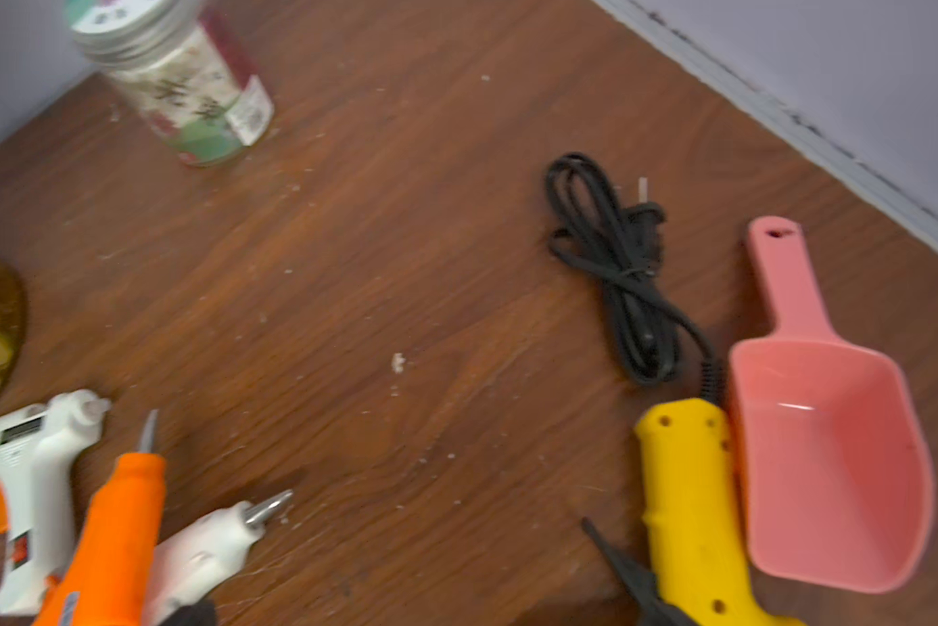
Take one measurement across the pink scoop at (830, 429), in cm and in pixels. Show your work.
Actual span ~ 12.4 cm
Endpoints: (811, 267), (849, 588)
Span in the image = sqrt((849 - 811)**2 + (588 - 267)**2) = 323 px
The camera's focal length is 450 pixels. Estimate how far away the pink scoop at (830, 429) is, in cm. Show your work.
Depth = focal length * actual span / span in the image = 450 * 12.4 / 323 = 17.3 cm
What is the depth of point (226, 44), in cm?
27.7
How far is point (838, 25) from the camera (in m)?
0.211
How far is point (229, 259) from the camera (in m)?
0.297
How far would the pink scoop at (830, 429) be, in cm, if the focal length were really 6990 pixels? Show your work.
Depth = focal length * actual span / span in the image = 6990 * 12.4 / 323 = 268.3 cm
